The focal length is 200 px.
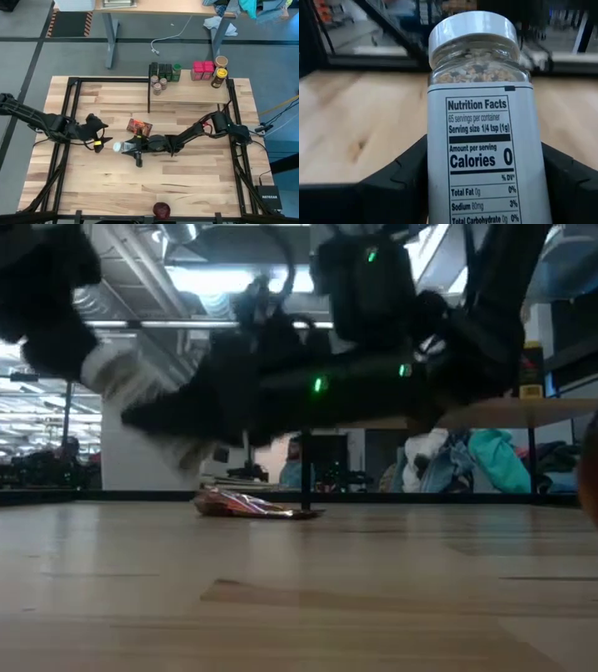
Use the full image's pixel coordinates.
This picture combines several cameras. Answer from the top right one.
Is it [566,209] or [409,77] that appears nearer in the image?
[566,209]

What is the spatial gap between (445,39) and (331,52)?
424mm

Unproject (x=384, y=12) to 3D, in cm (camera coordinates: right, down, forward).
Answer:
(-11.2, -17.3, 35.5)

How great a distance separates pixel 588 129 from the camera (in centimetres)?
24.0

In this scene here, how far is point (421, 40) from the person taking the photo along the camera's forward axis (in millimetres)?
373

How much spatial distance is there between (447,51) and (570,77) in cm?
38.6

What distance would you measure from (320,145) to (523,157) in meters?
0.22

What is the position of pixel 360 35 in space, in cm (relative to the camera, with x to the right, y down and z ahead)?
(-136.5, -119.4, 320.9)

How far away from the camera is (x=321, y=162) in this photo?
0.20 m

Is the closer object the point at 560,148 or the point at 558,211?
the point at 558,211

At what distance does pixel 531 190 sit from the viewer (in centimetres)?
6.7

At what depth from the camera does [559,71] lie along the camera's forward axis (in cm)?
37.6

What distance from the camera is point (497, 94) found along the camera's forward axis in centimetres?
7.4

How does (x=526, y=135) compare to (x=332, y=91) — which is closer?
(x=526, y=135)

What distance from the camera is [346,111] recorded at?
280 mm

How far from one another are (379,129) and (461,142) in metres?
0.19

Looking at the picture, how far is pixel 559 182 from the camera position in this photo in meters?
0.07
